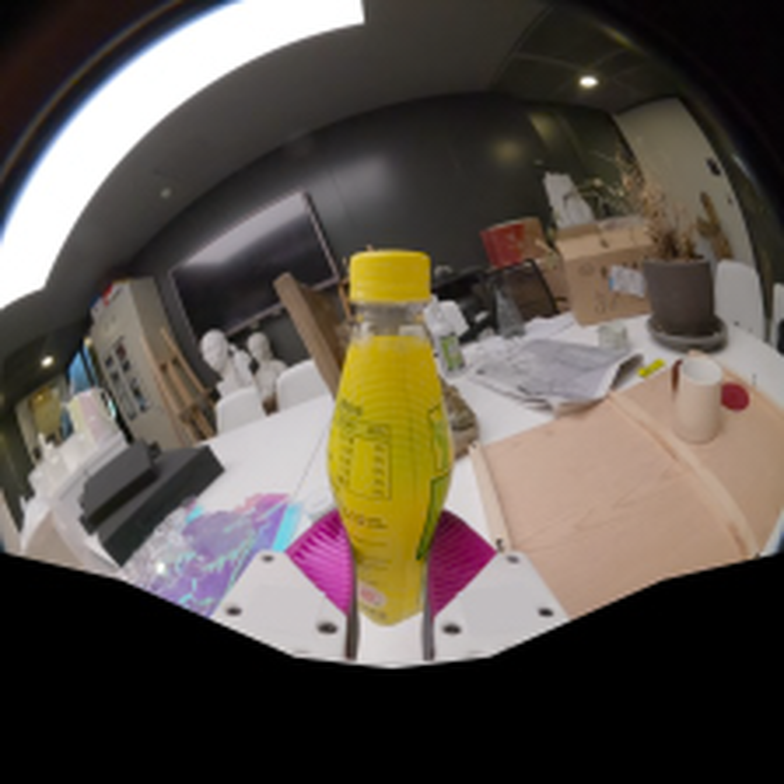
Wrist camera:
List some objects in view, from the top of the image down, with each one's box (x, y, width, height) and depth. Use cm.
1. black television: [172, 192, 168, 151], 225.5 cm
2. cardboard box: [556, 217, 98, 109], 70.0 cm
3. red box: [480, 220, 48, 50], 185.0 cm
4. white plaster bust: [200, 329, 56, 67], 228.3 cm
5. white plaster bust: [245, 332, 42, 70], 236.4 cm
6. newspaper: [469, 340, 171, 76], 59.1 cm
7. white chair: [276, 360, 53, 50], 154.2 cm
8. white chair: [217, 388, 49, 46], 170.6 cm
9. iridescent plastic bag: [122, 494, 176, 122], 39.9 cm

